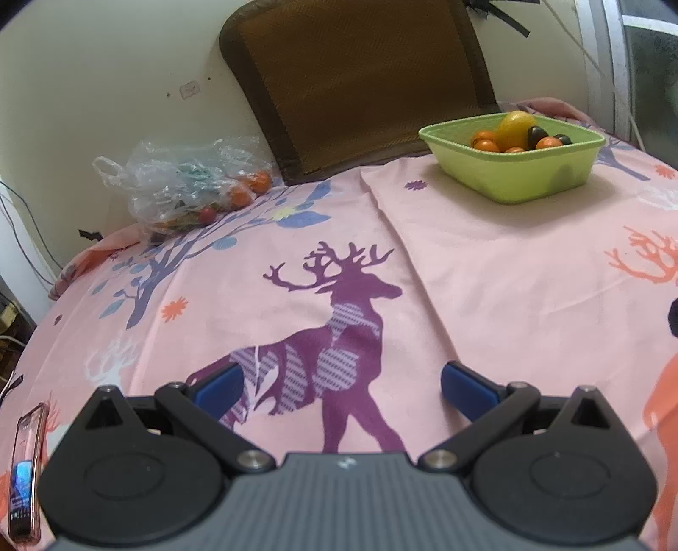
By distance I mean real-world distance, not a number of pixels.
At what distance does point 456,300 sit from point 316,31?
1.437 feet

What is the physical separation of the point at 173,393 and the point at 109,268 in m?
0.530

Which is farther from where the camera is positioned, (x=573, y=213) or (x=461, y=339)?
(x=573, y=213)

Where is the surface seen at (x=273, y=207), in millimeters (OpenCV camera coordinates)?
(-97, -109, 398)

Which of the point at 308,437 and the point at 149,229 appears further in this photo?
the point at 149,229

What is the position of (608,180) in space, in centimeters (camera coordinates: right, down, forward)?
(28.7, -12.1, 24.1)

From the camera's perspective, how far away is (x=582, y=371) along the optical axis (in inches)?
5.01

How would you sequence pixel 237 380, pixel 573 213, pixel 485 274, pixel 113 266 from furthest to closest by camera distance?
pixel 113 266 → pixel 573 213 → pixel 485 274 → pixel 237 380

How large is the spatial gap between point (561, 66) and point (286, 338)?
0.678 metres

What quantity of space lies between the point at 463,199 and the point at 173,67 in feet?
1.606

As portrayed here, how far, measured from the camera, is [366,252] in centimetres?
25.1

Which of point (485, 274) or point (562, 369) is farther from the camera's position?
point (485, 274)

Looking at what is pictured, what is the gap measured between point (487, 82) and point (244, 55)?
0.394 meters

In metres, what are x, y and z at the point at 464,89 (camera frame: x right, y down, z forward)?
(0.192, -0.329, 0.414)

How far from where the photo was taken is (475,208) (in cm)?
26.0

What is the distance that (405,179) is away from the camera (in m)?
0.348

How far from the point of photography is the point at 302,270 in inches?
10.14

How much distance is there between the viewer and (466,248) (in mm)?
219

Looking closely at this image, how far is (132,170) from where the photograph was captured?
1.349 feet

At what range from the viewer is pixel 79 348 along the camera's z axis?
27.3 centimetres

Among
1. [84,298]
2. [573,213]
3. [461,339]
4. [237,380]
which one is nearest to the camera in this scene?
[237,380]

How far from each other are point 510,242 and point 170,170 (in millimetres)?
462

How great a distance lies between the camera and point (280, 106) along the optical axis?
0.425 m
